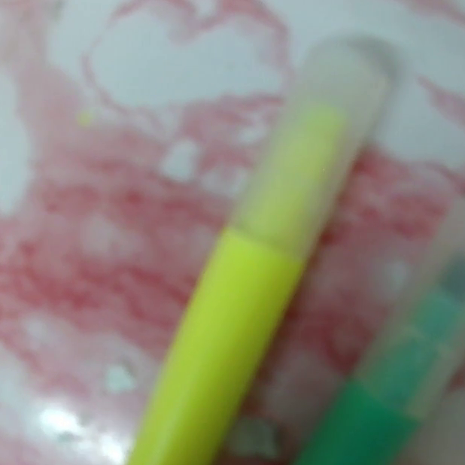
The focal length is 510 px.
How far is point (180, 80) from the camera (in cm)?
9.1
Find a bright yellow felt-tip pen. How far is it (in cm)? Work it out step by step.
Pixel: (258, 260)
Opposite edges: (200, 276), (282, 315)
Size in the image = sqrt((282 - 200)**2 + (315 - 276)**2) = 91 px
Actual size ~ 1.5 cm
Depth = focal length * actual size / size in the image = 510 * 1.5 / 91 = 8.4 cm
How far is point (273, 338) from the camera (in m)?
0.093
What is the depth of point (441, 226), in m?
0.086
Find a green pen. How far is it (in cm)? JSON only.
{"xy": [448, 300], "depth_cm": 8.3}
